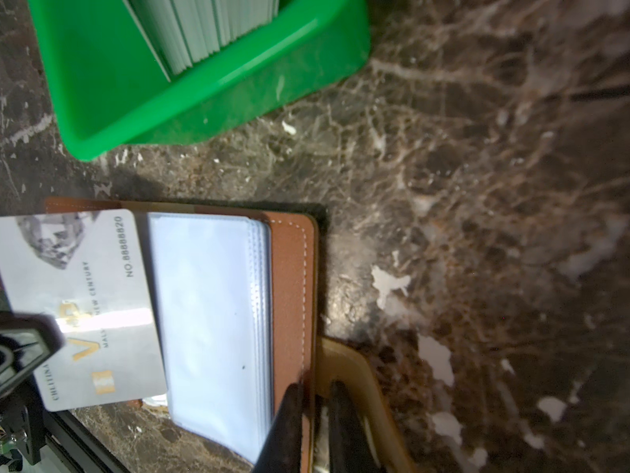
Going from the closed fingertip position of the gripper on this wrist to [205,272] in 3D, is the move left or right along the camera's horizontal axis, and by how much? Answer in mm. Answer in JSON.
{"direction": "left", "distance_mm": 41}

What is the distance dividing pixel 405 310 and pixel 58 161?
21.6 centimetres

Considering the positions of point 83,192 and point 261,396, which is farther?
point 83,192

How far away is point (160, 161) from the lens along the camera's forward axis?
123 mm

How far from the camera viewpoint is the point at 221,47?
9.5 cm

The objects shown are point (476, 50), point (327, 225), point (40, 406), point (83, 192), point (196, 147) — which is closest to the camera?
point (476, 50)

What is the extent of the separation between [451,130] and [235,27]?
0.073 metres

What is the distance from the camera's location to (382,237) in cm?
8.2

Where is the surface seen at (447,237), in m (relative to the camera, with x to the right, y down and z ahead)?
(0.037, 0.000, 0.074)

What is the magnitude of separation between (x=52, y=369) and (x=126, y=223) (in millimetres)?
74

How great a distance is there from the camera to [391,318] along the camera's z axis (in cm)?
8.3

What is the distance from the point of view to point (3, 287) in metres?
0.111

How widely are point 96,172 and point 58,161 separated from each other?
44 mm

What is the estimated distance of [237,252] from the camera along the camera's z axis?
3.74 inches

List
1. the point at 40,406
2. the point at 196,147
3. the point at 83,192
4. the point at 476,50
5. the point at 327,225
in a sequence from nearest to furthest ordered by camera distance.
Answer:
the point at 476,50, the point at 327,225, the point at 196,147, the point at 83,192, the point at 40,406

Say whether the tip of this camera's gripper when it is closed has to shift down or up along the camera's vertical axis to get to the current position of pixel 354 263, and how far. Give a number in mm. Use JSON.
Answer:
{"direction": "up", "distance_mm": 45}

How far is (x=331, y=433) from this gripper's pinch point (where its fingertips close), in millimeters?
15

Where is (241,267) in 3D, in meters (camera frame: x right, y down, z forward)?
(-0.026, 0.011, 0.095)

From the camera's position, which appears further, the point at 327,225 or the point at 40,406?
the point at 40,406

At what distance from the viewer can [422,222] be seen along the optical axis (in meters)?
0.076

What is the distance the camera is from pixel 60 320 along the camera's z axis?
0.113 metres

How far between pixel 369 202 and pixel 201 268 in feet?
0.223

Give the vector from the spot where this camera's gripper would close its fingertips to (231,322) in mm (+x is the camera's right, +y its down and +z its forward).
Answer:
(-30, -23, 8)

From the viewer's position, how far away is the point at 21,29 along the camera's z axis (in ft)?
0.538

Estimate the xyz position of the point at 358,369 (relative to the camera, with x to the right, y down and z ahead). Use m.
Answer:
(0.015, 0.041, 0.087)

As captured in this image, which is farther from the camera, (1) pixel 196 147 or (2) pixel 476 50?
(1) pixel 196 147
